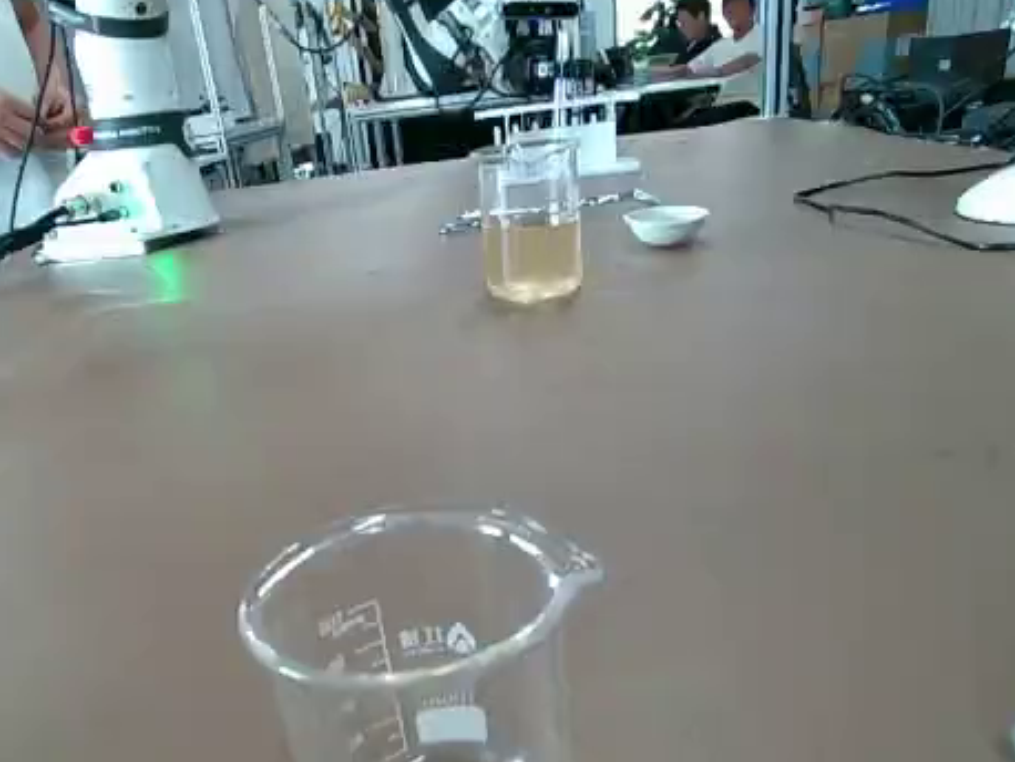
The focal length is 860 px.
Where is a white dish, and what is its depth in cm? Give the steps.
Position in the image: (663, 227)
Edges: (630, 227), (701, 227)
Size in pixels = 701 - 630 = 71 px
Actual size ~ 5.6 cm
Distance from the camera = focal length * actual size / size in pixels = 860 * 5.6 / 71 = 67.8 cm
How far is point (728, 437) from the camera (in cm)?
36.4
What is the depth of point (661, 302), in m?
0.57
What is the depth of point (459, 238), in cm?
87.1
